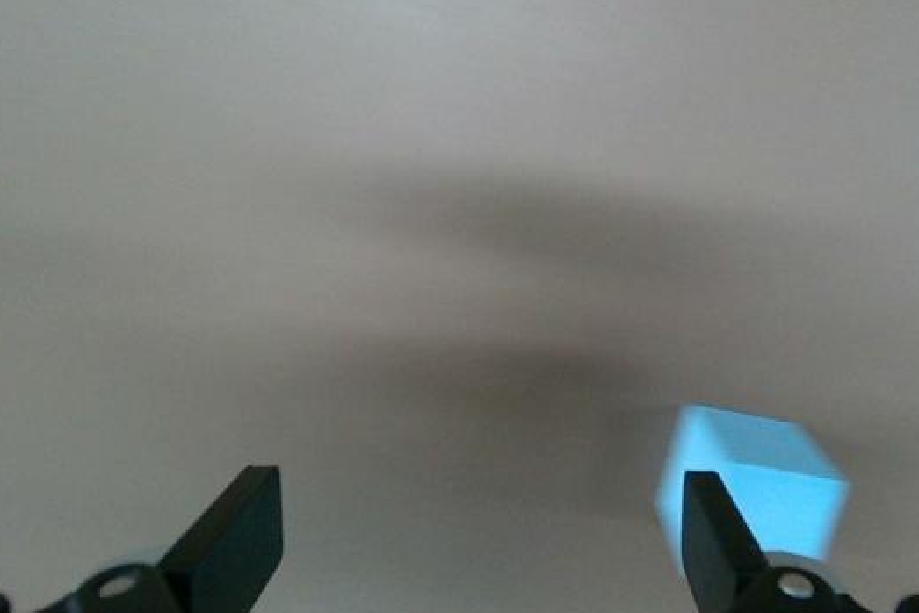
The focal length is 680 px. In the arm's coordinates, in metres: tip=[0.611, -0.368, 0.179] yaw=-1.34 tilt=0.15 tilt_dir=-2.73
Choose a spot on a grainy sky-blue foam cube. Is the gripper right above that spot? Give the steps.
Grainy sky-blue foam cube: pixel (789, 490)
Where the gripper would land: (496, 265)
Offset right in the image: about 0.130 m
Offset up in the image: about -0.093 m
Image right, in the arm's axes = (cos(yaw), sin(yaw)) = (cos(-1.34), sin(-1.34)) = (0.229, -0.973)
Image up, in the arm's axes = (-sin(yaw), cos(yaw)) = (0.973, 0.229)
Move = offset right * image right + offset up * image up = 0.130 * (0.229, -0.973) + (-0.093) * (0.973, 0.229) = (-0.061, -0.148) m
Target = tip + move = (0.611, -0.368) + (-0.061, -0.148) = (0.550, -0.516) m
Length of the move = sqrt((-0.061)^2 + (-0.148)^2) = 0.160 m
Lined up (within 0.02 m)? 0.160 >= 0.02, so no
